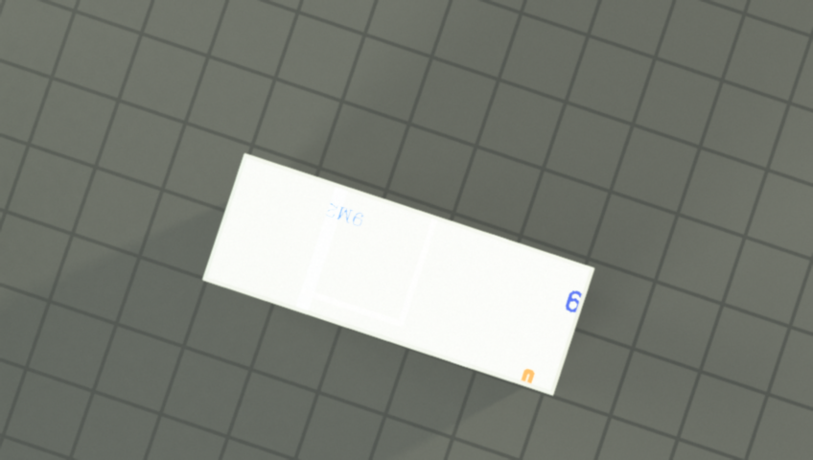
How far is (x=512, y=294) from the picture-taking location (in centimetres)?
45.8

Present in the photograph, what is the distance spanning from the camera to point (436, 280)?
0.458 metres

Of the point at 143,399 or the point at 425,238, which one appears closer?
the point at 425,238

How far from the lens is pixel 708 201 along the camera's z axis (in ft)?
1.805

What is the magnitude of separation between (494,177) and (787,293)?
0.073 metres

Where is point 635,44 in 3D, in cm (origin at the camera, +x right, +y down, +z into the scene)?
(5.3, -4.3, 55.2)

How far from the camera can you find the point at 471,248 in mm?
459

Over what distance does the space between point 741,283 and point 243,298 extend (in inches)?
4.51

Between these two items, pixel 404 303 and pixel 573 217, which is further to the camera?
pixel 573 217

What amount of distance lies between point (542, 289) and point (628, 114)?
103 millimetres

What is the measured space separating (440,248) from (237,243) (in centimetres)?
3.9

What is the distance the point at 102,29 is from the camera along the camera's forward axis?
21.73 inches

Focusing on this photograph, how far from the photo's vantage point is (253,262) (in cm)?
45.9

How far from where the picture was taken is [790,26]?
1.811 ft

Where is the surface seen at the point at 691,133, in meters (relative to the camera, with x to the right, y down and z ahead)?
(0.066, -0.022, 0.551)

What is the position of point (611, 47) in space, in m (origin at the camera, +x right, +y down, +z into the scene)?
(0.047, -0.042, 0.552)

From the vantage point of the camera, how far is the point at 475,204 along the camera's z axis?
55.0 cm

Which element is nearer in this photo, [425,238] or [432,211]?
[425,238]

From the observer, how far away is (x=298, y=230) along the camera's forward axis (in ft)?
1.506

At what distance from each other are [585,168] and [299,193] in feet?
0.363
